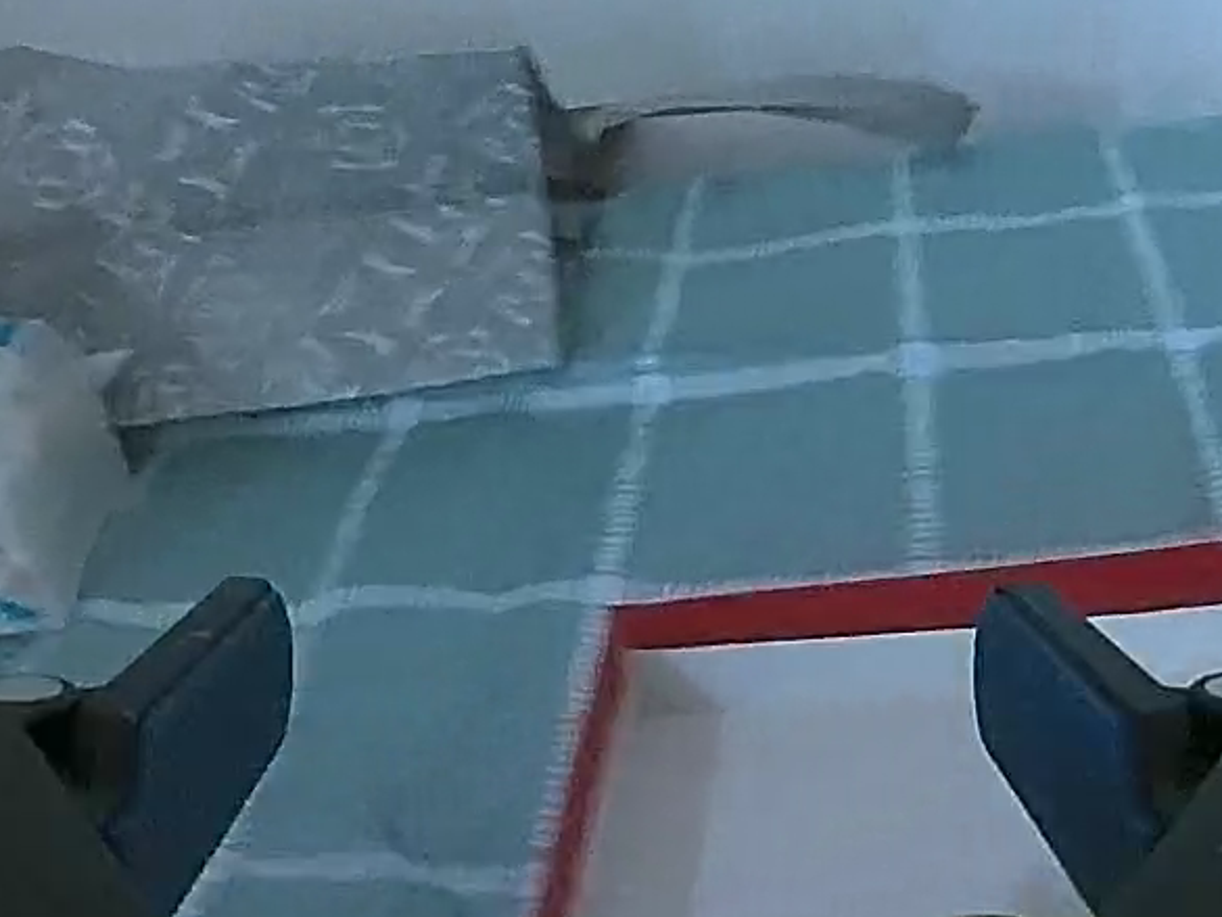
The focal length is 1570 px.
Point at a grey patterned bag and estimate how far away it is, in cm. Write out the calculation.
Position in the image: (287, 232)
Opposite edges: (181, 416), (183, 68)
Size in pixels = √((183 − 181)² + (416 − 68)²) = 348 px
Real size ≈ 12.6 cm
Depth = focal length × real size / size in pixels = 1570 × 12.6 / 348 = 56.8 cm
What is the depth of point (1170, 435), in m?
0.458
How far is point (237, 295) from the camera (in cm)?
54.7
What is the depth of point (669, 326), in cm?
57.2
